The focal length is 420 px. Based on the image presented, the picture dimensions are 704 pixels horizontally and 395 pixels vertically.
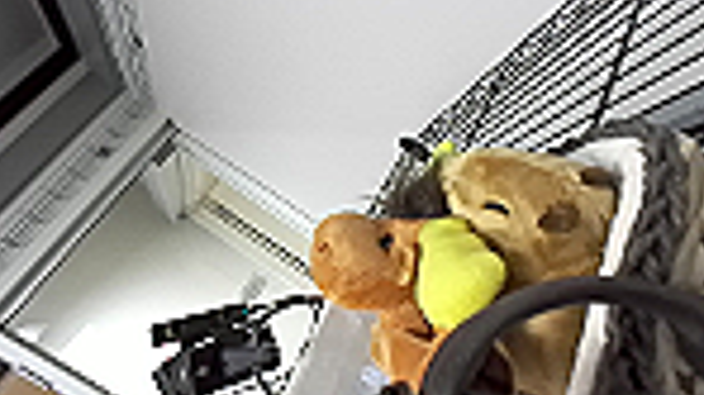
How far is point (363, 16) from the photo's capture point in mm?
669

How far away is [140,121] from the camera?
128.1 centimetres

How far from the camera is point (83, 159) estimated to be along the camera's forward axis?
1.198 metres

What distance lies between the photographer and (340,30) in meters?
0.716

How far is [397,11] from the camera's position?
25.00 inches

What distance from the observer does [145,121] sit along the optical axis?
50.65 inches

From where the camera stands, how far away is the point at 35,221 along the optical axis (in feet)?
3.643

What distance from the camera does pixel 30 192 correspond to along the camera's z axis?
3.652 feet

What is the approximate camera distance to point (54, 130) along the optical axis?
119.4 cm
